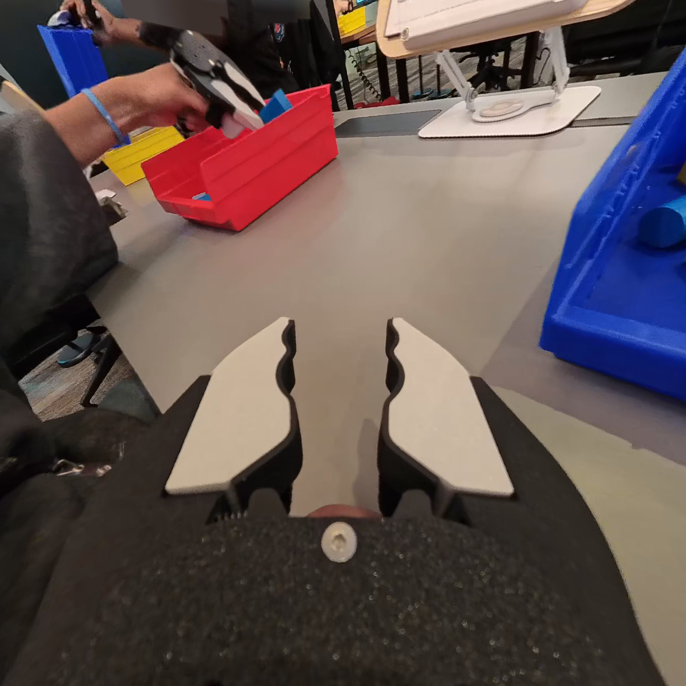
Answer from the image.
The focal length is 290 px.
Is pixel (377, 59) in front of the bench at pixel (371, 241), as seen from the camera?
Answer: No
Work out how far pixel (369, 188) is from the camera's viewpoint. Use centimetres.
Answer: 42.8 centimetres
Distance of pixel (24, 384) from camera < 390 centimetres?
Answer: Yes
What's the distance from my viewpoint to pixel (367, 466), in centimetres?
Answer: 17.6 centimetres
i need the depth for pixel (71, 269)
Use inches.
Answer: 16.5 inches
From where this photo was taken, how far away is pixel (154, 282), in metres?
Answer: 0.423 metres
